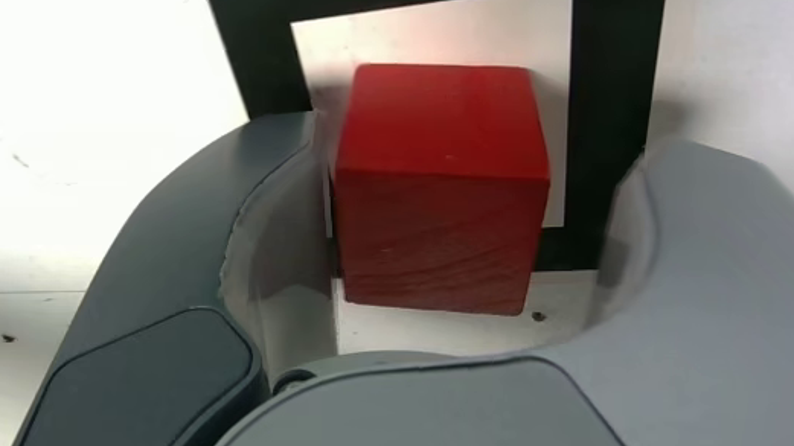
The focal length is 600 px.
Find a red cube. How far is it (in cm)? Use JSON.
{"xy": [441, 168], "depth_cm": 11.1}
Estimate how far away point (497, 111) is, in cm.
12.2
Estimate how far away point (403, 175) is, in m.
0.111
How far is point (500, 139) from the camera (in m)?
0.116
